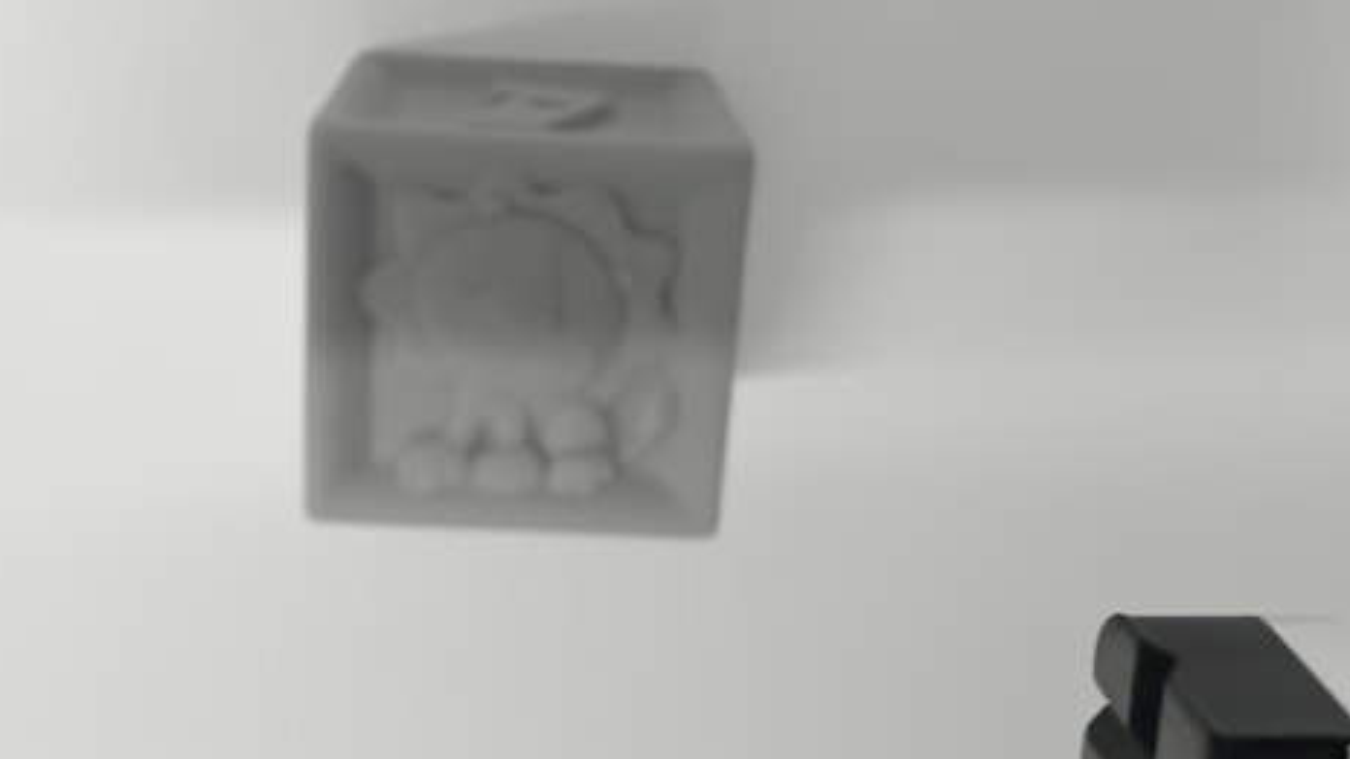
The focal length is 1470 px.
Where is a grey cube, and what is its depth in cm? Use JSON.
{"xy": [525, 225], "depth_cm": 18.4}
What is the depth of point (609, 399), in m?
0.19
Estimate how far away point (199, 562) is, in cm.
25.5
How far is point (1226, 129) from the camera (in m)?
0.23
